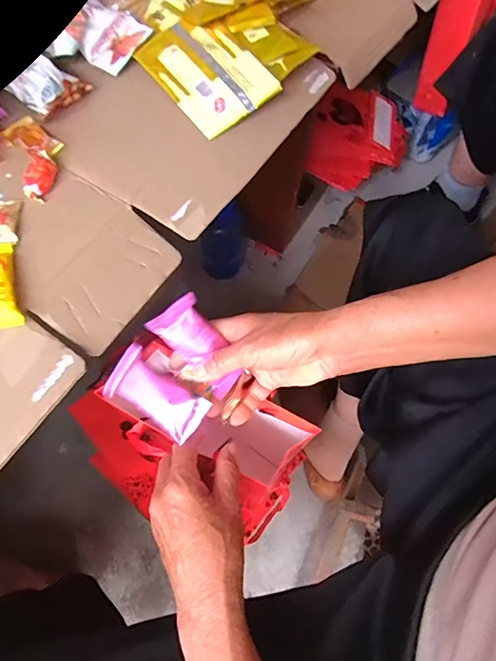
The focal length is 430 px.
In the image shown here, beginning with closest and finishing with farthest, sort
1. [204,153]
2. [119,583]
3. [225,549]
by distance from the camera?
[225,549]
[204,153]
[119,583]

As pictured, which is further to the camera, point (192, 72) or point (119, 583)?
point (119, 583)

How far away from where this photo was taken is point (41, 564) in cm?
66.3

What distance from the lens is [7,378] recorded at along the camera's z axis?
34.9 centimetres

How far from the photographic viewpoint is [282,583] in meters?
0.71

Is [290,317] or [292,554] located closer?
[290,317]

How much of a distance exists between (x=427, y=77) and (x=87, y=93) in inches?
31.01

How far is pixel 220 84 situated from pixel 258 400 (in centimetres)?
35.2

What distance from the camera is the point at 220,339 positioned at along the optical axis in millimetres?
371

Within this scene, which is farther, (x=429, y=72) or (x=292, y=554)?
(x=429, y=72)

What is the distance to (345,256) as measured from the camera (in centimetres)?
98.2

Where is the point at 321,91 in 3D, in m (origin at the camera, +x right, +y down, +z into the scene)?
(0.092, -0.298, 0.534)

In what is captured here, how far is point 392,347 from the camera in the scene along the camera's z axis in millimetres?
322

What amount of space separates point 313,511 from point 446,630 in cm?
50.6

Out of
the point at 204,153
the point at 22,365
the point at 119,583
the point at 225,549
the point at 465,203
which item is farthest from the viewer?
the point at 465,203

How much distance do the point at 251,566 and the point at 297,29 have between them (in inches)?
31.39

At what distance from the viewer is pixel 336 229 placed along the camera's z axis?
1.01 metres

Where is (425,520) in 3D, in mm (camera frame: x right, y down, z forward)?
(171, 182, 412)

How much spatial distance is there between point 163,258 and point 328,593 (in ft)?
1.14

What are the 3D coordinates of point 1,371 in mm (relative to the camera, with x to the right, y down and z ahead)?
(-201, 34, 350)

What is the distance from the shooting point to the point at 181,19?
19.75 inches

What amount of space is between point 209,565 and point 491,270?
29.3 cm

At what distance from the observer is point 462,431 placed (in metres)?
0.43
